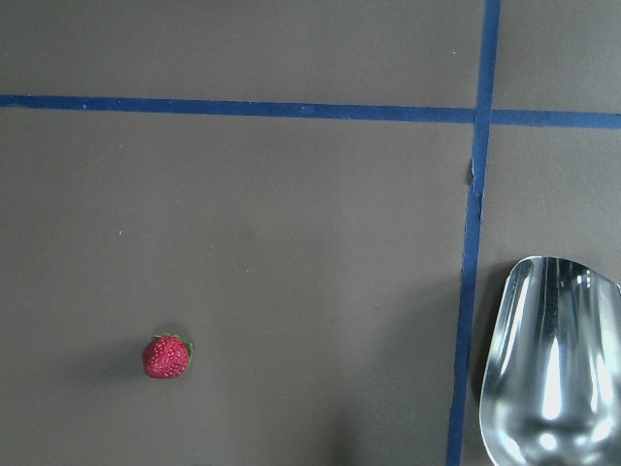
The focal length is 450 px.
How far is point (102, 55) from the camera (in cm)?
33.0
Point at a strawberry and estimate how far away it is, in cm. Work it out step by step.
Location: (169, 357)
Edge pixels: (143, 354), (190, 359)
Size in the image = sqrt((190 - 143)**2 + (359 - 354)**2) = 47 px
True size ~ 3.3 cm
Depth = focal length * true size / size in the image = 450 * 3.3 / 47 = 31.6 cm
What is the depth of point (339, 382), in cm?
32.9
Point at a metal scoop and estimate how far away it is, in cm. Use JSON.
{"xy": [548, 369], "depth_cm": 29.3}
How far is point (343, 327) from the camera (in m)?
0.326
